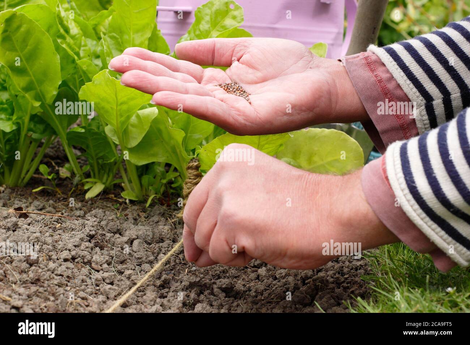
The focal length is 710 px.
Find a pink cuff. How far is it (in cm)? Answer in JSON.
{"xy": [396, 214], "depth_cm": 56.5}
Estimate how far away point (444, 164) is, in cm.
55.6
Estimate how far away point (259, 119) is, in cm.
68.0
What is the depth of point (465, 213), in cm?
55.4
